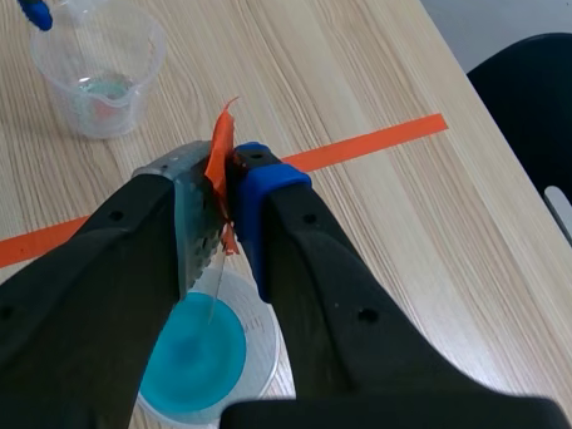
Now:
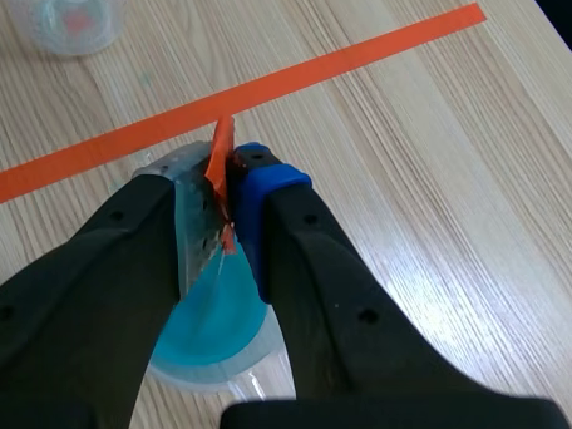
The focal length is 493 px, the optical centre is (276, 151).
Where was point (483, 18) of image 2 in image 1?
[445, 127]
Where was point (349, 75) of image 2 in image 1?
[328, 169]
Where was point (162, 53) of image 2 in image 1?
[173, 140]
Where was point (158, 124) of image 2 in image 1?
hidden
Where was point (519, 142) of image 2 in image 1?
[468, 236]
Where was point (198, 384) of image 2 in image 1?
[181, 423]
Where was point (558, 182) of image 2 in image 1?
[500, 273]
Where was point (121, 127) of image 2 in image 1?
hidden
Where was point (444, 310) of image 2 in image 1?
hidden
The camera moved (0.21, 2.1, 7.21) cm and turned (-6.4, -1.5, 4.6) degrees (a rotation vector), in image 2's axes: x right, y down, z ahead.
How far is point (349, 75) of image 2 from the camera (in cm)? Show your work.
Match in image 1: (328, 169)
Lens distortion: small
With the camera's turn undone = (328, 169) rotated by (6.4, 1.5, -4.6) degrees = (340, 109)
Parallax in y = 109 − 75 = 34 px
Pixels from centre = 109 − 151 = -42 px
Depth = (focal length × move down − pixels from centre × move ahead) / parallax = (493 × 2.1 − (-42) × 7.21) / 34 = (1035.3 − (-302.82)) / 34 = 1338.12 / 34 = 39.4 cm
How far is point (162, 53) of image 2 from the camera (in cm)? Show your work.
Match in image 1: (173, 140)
Lens distortion: small
With the camera's turn undone = (173, 140) rotated by (6.4, 1.5, -4.6) degrees = (183, 93)
Parallax in y = 93 − 53 = 40 px
Pixels from centre = 93 − 151 = -58 px
Depth = (focal length × move down − pixels from centre × move ahead) / parallax = (493 × 2.1 − (-58) × 7.21) / 40 = (1035.3 − (-418.18)) / 40 = 1453.48 / 40 = 36.3 cm
